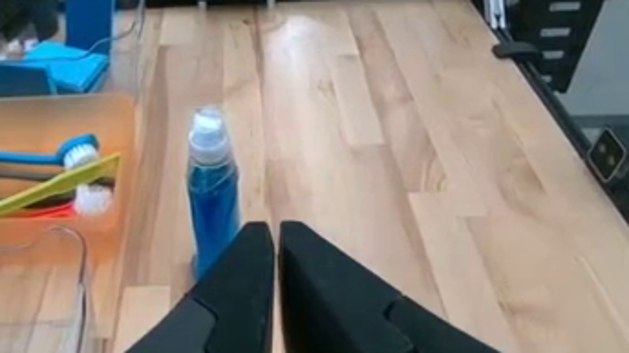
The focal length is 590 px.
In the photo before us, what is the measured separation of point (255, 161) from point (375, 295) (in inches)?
22.63

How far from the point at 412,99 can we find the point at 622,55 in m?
2.13

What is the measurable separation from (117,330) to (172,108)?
0.31 metres

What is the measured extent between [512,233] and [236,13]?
52.4 centimetres

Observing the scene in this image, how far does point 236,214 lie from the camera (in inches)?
18.70

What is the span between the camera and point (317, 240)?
9.7 cm

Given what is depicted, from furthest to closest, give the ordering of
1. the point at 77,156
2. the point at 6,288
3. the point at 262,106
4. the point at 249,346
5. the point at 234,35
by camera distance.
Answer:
the point at 234,35 > the point at 262,106 > the point at 77,156 > the point at 6,288 > the point at 249,346

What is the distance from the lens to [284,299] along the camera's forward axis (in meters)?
0.09

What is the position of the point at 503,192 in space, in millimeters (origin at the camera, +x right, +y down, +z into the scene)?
(186, 16, 631)

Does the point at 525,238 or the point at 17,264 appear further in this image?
the point at 525,238

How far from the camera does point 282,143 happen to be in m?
0.67

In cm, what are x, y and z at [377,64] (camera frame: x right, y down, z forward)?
(8.0, -14.8, 80.1)

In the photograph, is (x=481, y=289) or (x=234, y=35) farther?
(x=234, y=35)

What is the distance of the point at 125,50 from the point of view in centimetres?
80.4

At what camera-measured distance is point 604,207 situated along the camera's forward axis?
0.62m

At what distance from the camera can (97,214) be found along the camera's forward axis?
0.50 metres

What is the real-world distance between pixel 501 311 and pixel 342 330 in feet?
1.60

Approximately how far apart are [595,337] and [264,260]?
1.623 feet

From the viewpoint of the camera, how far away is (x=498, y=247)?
0.57 meters

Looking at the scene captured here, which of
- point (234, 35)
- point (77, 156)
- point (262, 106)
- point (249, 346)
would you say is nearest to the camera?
point (249, 346)

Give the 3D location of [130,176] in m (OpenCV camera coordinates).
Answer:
(-0.195, 0.000, 0.608)

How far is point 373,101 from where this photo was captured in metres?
0.74
